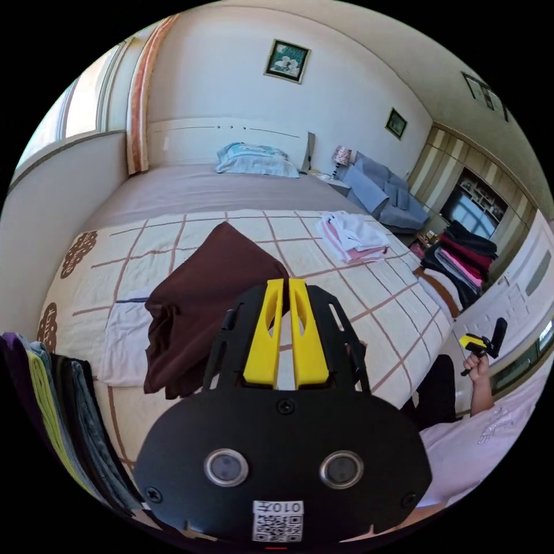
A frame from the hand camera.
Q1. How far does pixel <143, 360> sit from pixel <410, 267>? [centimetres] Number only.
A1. 127.2

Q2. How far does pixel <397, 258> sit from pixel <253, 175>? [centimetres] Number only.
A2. 137.0

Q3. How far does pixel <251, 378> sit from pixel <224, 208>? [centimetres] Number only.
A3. 87.0

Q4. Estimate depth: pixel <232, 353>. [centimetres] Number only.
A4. 7.0

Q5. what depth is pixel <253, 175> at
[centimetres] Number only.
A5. 130.9

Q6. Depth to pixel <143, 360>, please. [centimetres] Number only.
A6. 26.5

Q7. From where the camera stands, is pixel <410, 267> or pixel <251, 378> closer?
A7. pixel <251, 378>

